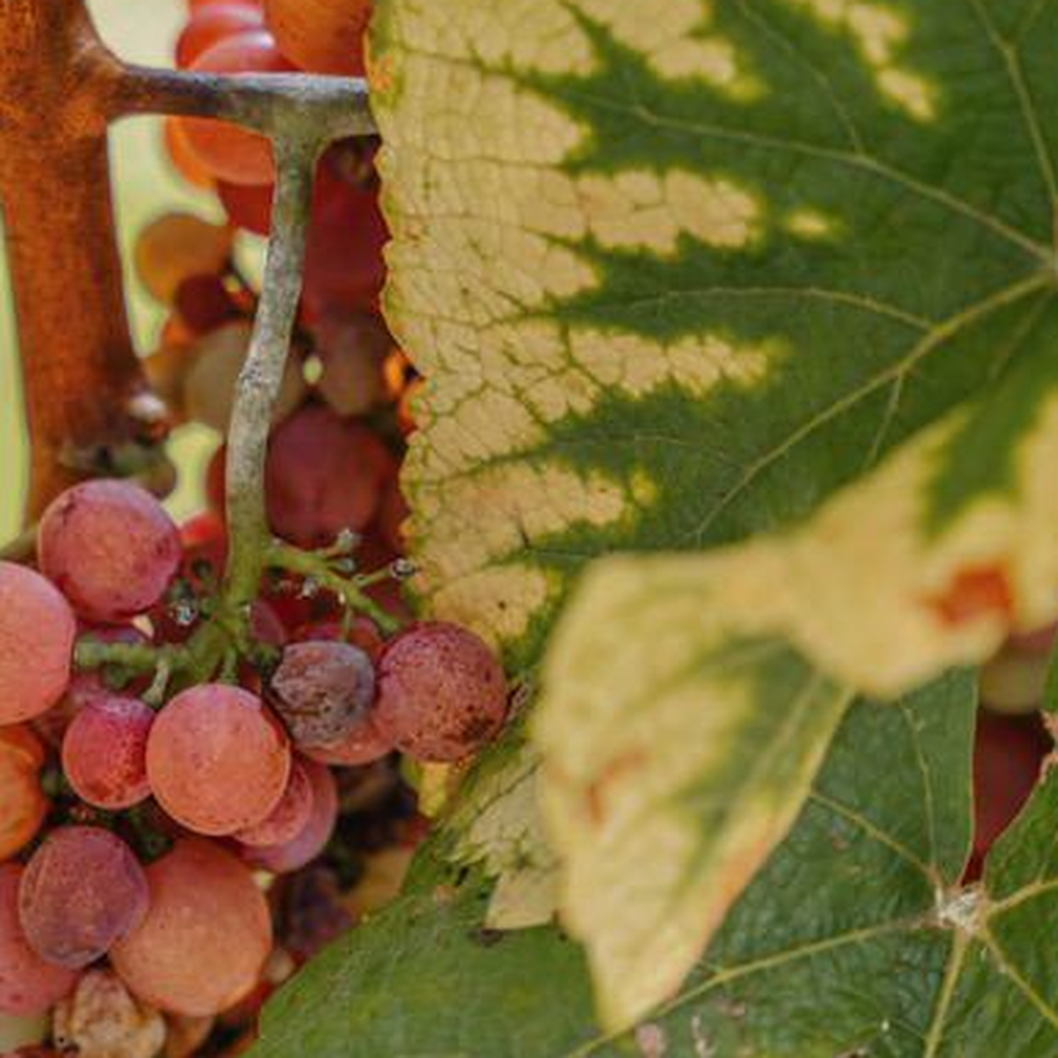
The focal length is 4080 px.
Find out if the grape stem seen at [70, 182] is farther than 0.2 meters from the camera yes
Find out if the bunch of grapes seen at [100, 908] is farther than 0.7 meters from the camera no
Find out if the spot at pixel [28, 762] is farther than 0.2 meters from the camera yes
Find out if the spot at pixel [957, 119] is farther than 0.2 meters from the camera yes
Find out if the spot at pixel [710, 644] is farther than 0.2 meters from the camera yes
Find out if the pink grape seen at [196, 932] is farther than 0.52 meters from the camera no
